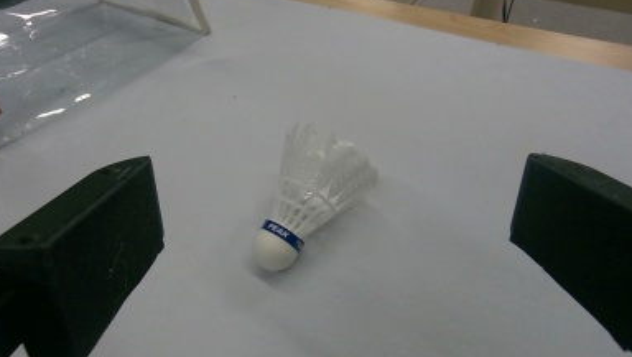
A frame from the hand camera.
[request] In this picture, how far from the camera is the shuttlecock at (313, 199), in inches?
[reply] roughly 8.4 inches
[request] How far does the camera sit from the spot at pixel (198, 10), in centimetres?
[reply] roughly 39.0 centimetres
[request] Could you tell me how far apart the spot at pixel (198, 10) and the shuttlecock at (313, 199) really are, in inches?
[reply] roughly 11.6 inches
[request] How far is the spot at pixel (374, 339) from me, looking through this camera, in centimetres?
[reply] roughly 18.1 centimetres
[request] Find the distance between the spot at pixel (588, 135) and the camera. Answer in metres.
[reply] roughly 0.273 metres
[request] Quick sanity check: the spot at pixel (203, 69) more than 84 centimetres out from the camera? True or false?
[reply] false
